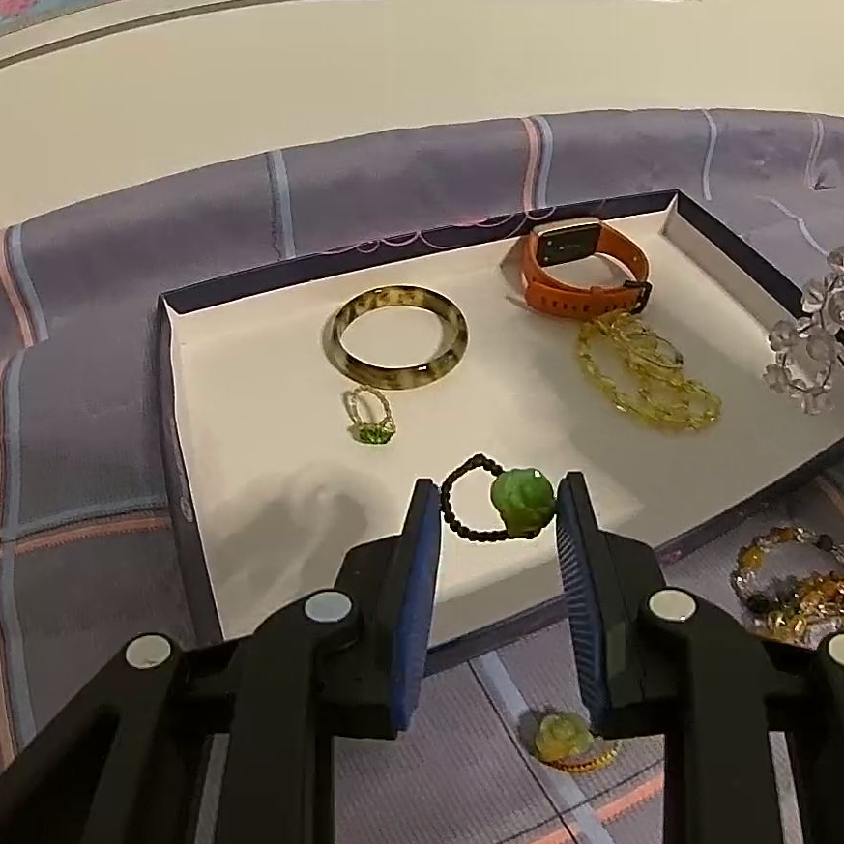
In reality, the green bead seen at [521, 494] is 0.013 m wide.
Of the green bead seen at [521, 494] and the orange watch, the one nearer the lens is the green bead.
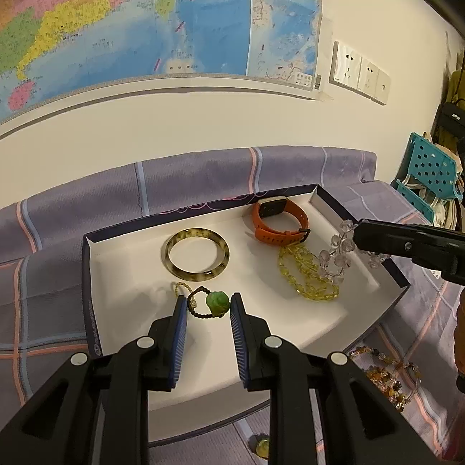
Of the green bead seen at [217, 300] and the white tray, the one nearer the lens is the green bead.
